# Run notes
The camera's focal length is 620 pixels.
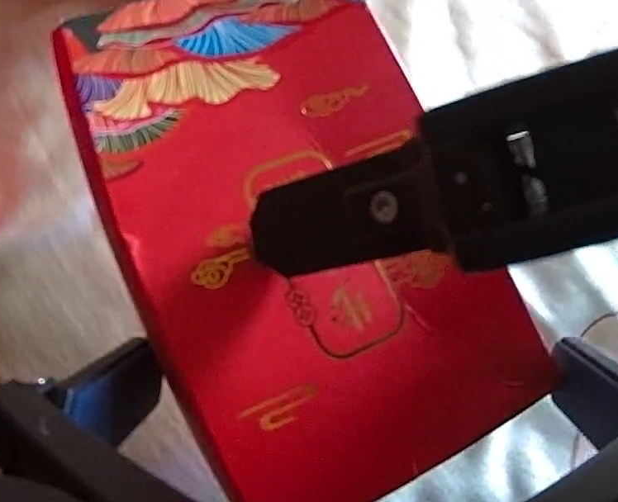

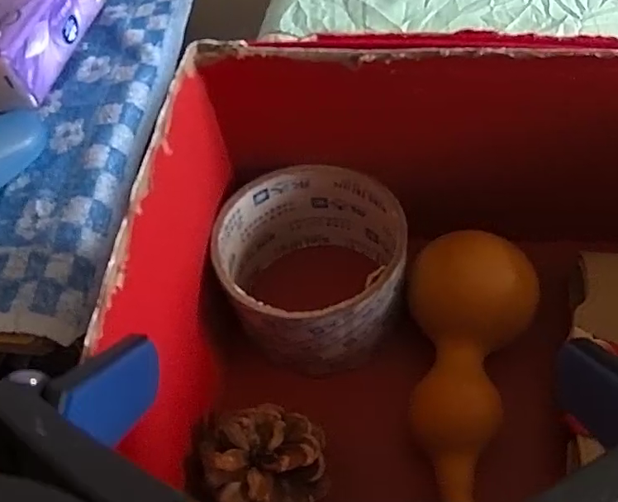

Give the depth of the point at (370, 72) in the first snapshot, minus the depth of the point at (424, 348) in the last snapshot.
-14 cm.
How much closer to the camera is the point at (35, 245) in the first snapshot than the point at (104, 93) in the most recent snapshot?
26 cm.
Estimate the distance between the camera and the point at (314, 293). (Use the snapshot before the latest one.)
12 cm.
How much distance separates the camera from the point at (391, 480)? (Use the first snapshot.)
11 cm.
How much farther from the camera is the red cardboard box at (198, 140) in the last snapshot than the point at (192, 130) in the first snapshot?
11 cm.
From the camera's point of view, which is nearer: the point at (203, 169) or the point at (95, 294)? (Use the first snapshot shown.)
The point at (203, 169).
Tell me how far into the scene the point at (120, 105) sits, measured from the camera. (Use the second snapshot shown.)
43 cm.
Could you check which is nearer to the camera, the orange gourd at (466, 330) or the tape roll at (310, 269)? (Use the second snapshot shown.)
The orange gourd.
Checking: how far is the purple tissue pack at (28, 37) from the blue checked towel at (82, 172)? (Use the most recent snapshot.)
12 cm.
